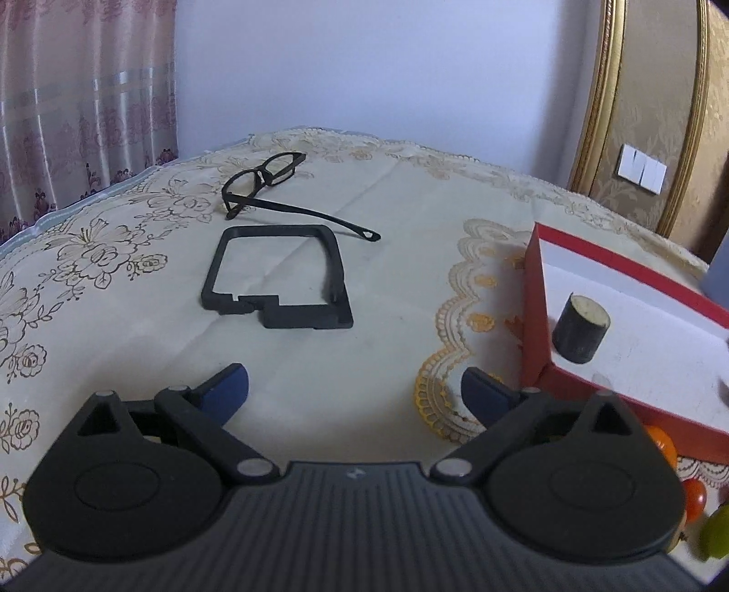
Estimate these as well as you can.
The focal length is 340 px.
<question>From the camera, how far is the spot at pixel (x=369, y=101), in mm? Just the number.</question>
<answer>804</answer>
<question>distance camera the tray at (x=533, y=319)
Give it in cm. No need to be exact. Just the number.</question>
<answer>18</answer>
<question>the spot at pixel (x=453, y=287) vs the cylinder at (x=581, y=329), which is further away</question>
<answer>spot at pixel (x=453, y=287)</answer>
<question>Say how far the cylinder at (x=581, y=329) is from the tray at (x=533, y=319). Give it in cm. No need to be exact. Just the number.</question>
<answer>3</answer>
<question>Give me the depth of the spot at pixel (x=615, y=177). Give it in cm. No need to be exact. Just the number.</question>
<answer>66</answer>
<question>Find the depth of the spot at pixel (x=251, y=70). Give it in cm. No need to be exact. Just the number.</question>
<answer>80</answer>
